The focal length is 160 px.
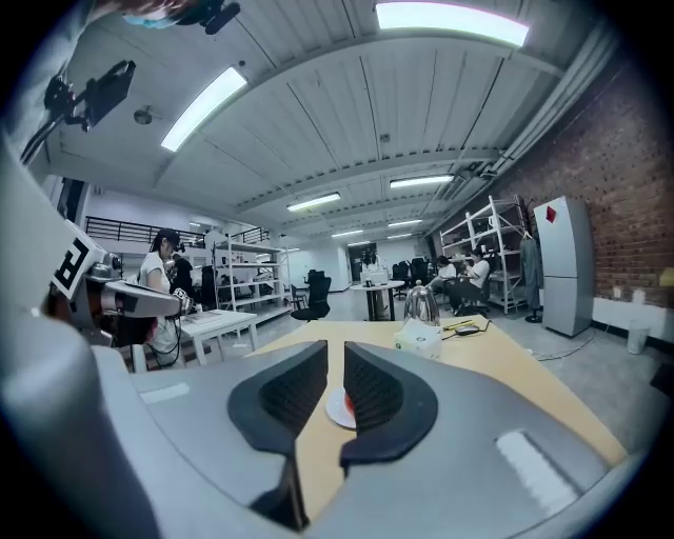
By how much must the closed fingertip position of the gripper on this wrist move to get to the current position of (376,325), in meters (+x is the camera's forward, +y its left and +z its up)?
(0.701, -0.209, -0.270)

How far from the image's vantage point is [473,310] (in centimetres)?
223.0

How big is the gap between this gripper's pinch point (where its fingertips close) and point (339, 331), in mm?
749

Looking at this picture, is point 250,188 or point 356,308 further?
point 356,308

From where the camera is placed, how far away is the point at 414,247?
5125 millimetres

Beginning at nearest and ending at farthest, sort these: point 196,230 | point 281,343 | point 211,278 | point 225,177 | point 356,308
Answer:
point 281,343 → point 225,177 → point 211,278 → point 356,308 → point 196,230

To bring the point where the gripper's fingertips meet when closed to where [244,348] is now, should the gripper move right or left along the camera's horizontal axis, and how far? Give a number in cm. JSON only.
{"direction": "left", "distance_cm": 140.7}

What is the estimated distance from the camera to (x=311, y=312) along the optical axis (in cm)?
247.1

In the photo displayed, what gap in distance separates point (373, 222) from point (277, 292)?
364.3 cm

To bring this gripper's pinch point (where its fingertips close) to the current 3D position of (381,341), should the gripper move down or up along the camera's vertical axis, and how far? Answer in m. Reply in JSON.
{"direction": "down", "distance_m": 0.264}

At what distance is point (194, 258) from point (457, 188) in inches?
407.32

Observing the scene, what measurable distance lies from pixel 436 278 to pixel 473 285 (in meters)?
0.78

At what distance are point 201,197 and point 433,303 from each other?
4.00m

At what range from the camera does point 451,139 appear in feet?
5.69

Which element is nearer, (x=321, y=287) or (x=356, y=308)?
(x=321, y=287)

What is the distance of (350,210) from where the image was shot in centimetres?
436.6

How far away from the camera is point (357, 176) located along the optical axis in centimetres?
249.1

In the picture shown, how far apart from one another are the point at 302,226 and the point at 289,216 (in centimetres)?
71.2

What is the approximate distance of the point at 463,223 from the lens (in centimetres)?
299.2

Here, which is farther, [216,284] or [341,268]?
[341,268]

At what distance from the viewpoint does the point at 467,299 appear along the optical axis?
7.566 ft

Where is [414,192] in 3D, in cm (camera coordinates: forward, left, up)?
(356.4, -189.6, 183.8)

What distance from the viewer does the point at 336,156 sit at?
221.3 centimetres

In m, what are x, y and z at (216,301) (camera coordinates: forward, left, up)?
(2.736, 2.482, -0.736)

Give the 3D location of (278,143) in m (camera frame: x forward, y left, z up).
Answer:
(1.785, 0.817, 1.661)

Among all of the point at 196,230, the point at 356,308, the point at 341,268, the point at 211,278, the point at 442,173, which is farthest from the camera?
the point at 196,230

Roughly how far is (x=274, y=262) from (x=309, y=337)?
13.460ft
